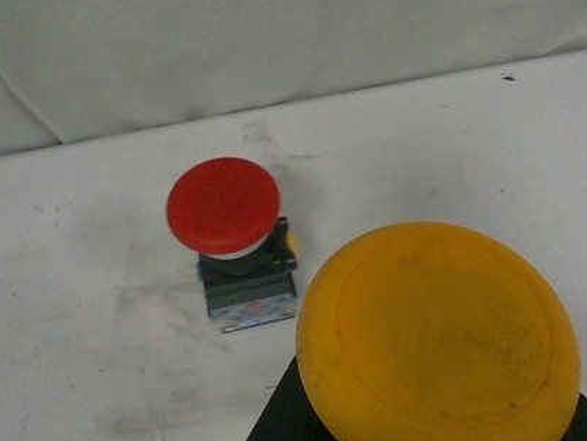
Tell me if the yellow button @ 439,352 is beyond 5 inches from the camera. Format: JSON
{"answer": false}
So how far is the yellow button @ 439,352 from point 474,20? Report lengths in inches. Format: JSON
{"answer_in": 9.7}
Distance from point 368,279 to point 335,200? Report lengths in inches. Format: JSON
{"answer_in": 8.1}
What's the range from the camera to point 98,398? Report lengths in inches. Format: JSON
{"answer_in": 9.4}
What margin of depth does point 474,20 have over point 368,279? Report lengths in inches. Format: JSON
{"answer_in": 7.9}
distance camera point 564,20
Report lengths in inches. Format: JSON
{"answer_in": 11.3}
